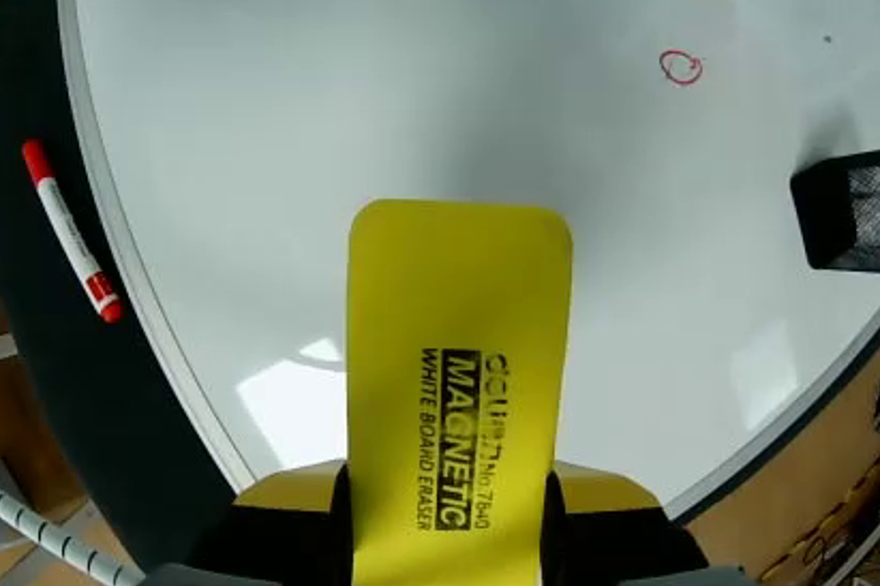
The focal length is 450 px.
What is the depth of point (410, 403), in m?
0.093
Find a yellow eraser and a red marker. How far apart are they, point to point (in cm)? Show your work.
Yellow eraser: at (459, 285), depth ≈ 9.5 cm
Red marker: at (86, 268), depth ≈ 20.4 cm
Gap in the image plane ≈ 21.6 cm
Depth gap = 20.4 - 9.5 = 10.9 cm
Total distance = √(gap in the image plane² + depth gap²) = √(21.6² + 10.9²) = 24.2 cm
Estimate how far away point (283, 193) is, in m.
0.219
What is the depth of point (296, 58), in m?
0.216
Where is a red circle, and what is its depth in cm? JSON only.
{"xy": [673, 54], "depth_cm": 23.6}
